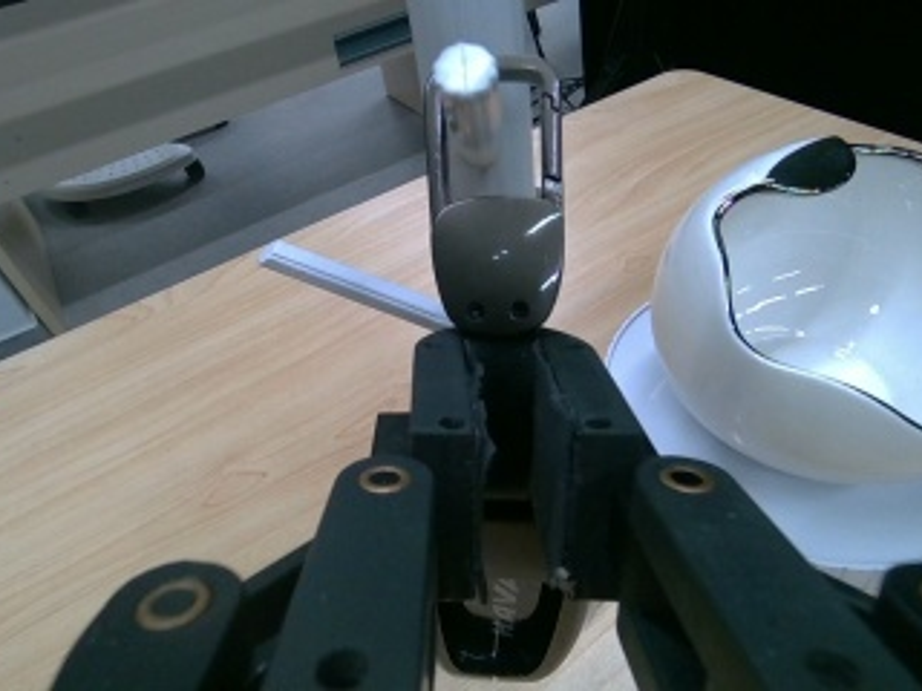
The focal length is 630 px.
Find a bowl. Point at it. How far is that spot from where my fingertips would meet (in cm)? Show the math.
Where the fingertips would meet: pixel (488, 387), depth ≈ 11.4 cm
Bowl: pixel (848, 297), depth ≈ 27.6 cm
Ahead = object depth - fingertip depth = 27.6 - 11.4 = 16.2 cm
Right of the fingertips ≈ 17.4 cm
Down from the fingertips ≈ -2.9 cm
Total distance = √(ahead² + right² + down²) = √(16.2² + 17.4² + (-2.9)²) = 24.0 cm
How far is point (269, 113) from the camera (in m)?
2.112
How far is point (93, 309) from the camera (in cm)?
145.4
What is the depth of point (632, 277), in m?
0.368
